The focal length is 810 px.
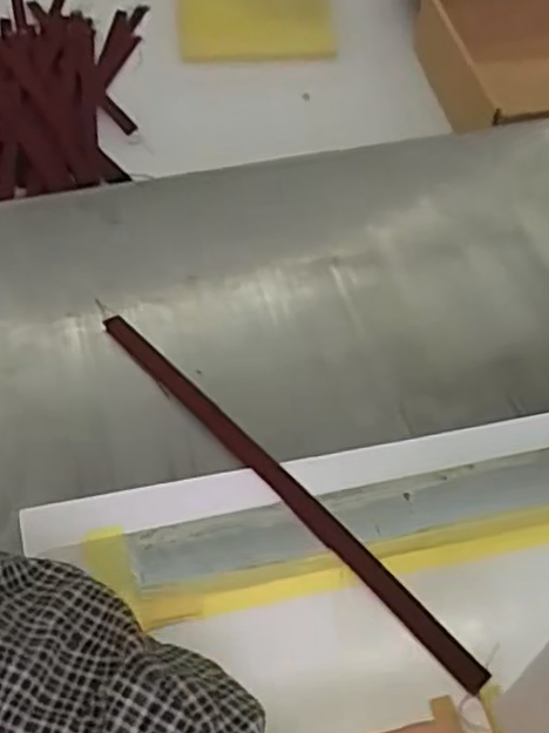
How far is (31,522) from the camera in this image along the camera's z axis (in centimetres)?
48.6

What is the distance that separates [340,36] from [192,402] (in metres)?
0.664

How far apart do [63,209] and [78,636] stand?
1.295 feet

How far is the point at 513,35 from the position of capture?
1.074 meters

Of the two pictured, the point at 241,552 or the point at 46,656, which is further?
the point at 241,552

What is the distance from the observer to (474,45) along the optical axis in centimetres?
109.5

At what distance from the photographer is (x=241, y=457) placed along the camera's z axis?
0.519 meters

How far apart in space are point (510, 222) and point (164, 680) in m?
0.478

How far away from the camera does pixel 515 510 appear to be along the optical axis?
507 mm

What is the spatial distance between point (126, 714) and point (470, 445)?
297mm

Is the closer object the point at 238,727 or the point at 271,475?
the point at 238,727

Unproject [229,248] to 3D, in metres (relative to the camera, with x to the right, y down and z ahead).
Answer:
(-0.036, -0.090, 0.640)

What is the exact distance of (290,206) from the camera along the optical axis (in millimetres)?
658

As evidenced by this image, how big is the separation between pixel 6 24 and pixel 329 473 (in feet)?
2.642

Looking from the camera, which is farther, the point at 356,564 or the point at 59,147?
the point at 59,147

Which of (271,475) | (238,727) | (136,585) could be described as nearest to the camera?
(238,727)

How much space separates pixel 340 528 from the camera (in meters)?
0.489

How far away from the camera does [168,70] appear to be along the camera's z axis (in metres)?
1.040

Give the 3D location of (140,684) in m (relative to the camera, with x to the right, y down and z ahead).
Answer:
(-0.060, 0.143, 0.347)

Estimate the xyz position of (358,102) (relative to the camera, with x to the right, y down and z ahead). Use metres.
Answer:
(0.096, -0.304, 0.996)

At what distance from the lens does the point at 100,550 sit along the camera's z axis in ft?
1.560

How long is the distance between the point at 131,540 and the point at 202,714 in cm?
15.2

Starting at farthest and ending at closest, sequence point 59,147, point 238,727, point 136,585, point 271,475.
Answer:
point 59,147 > point 271,475 > point 136,585 > point 238,727
